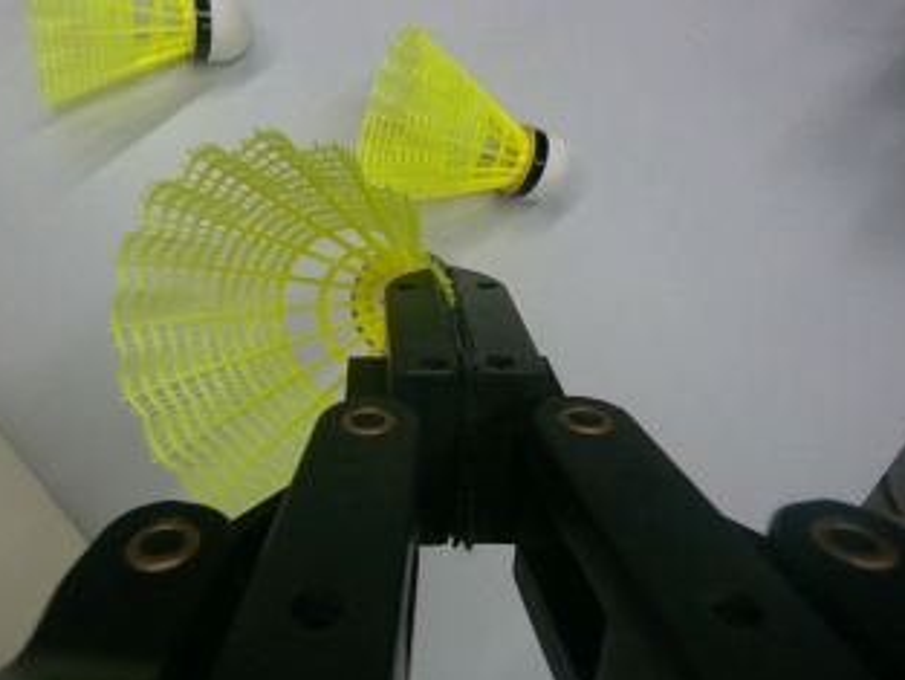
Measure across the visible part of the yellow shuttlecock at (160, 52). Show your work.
True size ≈ 7.3 cm
Edge pixels: (36, 52), (241, 52)
Size in pixels = 241 - 36 = 205 px
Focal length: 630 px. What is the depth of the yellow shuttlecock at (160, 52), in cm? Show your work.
Depth = focal length * true size / size in pixels = 630 * 7.3 / 205 = 22.4 cm
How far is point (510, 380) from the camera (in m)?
0.088
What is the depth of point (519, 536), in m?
0.088
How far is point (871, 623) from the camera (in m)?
0.051
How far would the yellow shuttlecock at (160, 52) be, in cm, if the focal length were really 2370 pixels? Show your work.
Depth = focal length * true size / size in pixels = 2370 * 7.3 / 205 = 84.4 cm
